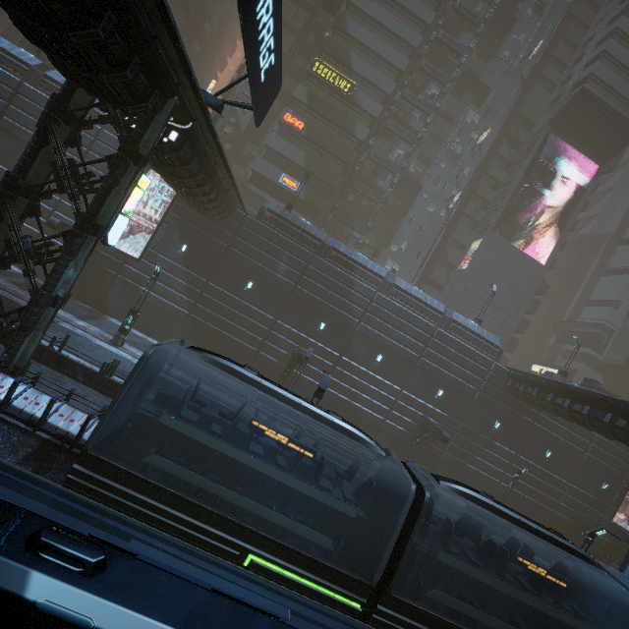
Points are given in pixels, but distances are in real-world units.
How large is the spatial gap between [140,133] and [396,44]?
37.1 meters

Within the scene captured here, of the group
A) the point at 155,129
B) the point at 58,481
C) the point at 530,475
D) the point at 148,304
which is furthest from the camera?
the point at 530,475

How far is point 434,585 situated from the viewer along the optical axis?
10.1 m

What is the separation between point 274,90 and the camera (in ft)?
40.2

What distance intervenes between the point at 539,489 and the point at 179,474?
33.3 metres

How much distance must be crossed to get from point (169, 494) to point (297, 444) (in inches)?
127

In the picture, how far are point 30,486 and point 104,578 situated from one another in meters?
9.41

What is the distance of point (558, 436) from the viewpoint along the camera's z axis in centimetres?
2794

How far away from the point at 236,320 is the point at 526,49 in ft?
161

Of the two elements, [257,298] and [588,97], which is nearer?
[257,298]

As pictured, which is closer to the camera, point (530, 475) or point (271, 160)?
point (530, 475)

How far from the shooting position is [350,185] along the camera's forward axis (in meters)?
35.6

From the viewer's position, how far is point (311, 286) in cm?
2509

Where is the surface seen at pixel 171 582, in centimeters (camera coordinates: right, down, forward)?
(-108, 202, 237)

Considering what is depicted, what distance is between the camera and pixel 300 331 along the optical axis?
83.9 feet

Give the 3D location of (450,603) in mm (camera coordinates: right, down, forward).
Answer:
(3713, 7895, 8578)

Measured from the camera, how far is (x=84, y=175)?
38.1ft

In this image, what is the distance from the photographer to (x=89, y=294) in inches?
930

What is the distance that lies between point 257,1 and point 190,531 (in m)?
13.3

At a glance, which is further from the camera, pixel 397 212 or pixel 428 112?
pixel 397 212

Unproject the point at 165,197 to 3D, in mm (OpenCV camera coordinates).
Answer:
(-11215, -8846, 23688)

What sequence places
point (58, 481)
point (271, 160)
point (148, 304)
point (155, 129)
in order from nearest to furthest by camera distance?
point (58, 481) → point (155, 129) → point (148, 304) → point (271, 160)

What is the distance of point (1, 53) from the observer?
2259 centimetres
